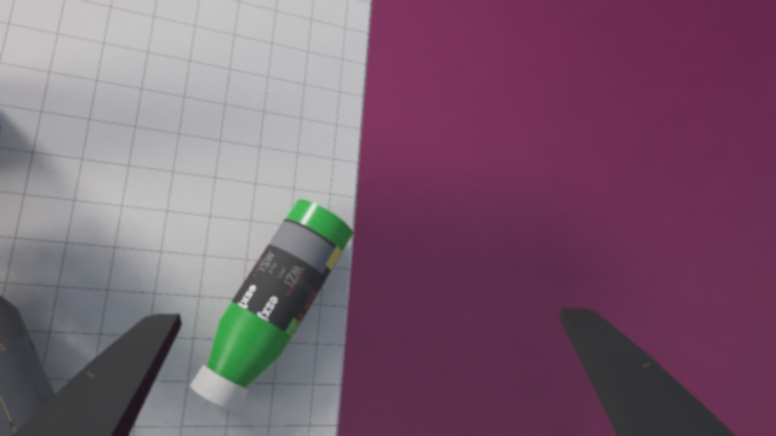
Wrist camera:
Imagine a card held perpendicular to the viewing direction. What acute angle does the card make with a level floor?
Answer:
21°.
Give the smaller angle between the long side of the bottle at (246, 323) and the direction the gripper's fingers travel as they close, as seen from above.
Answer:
59°.
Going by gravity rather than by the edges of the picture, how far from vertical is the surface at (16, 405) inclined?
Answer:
46°.
